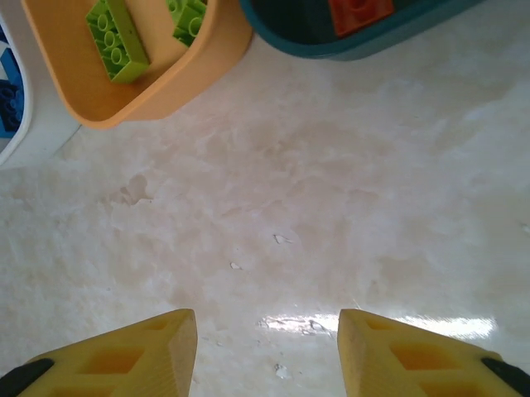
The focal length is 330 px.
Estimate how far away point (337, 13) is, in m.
0.19
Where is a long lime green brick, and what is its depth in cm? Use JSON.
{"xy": [109, 21], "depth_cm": 27.2}
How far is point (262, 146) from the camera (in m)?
0.25
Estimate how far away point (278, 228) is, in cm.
25.4
